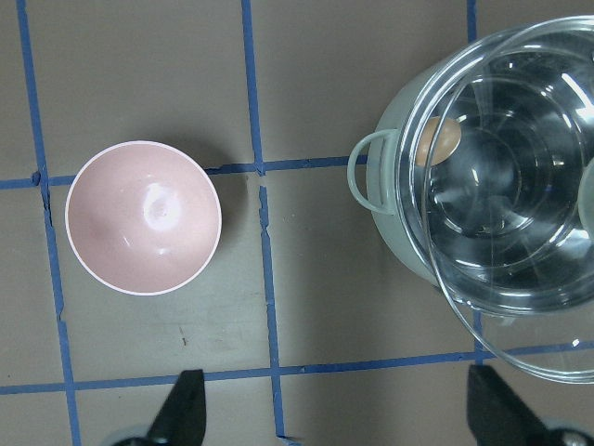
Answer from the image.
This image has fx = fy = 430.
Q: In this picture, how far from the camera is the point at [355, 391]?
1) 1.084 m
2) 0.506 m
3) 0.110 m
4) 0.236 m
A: 2
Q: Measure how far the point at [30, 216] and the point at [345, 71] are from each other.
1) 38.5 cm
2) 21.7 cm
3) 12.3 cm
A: 1
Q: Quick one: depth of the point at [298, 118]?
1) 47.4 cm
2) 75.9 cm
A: 1
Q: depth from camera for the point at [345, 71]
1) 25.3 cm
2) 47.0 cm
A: 2
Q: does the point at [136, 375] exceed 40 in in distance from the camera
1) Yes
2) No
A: 2
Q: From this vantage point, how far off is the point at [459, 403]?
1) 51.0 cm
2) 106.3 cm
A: 1
